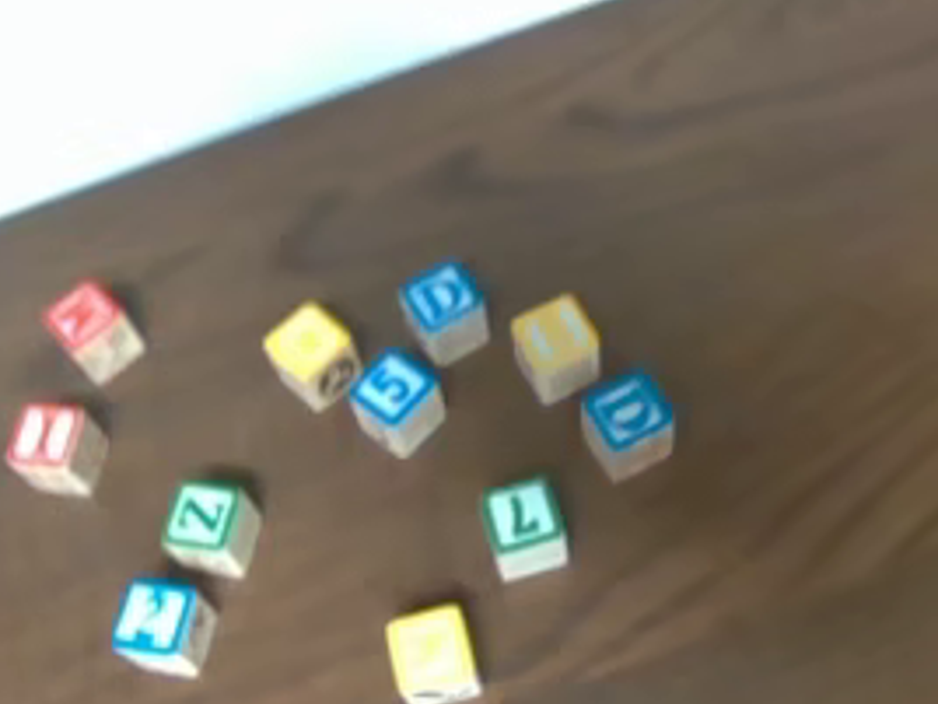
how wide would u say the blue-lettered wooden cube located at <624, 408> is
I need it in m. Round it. Approx. 0.04 m.
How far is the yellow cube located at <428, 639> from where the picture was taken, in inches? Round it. Approx. 18 in.
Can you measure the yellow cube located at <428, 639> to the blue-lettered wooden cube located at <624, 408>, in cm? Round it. Approx. 13 cm.
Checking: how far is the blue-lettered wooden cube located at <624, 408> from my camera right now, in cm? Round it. Approx. 49 cm.
